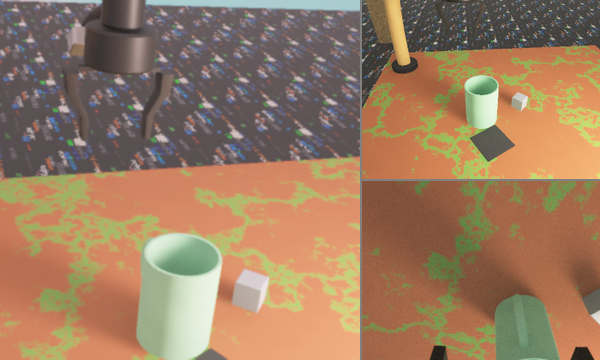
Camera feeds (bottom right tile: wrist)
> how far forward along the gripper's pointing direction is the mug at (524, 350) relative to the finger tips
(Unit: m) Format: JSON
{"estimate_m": 0.085}
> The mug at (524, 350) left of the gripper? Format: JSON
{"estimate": false}
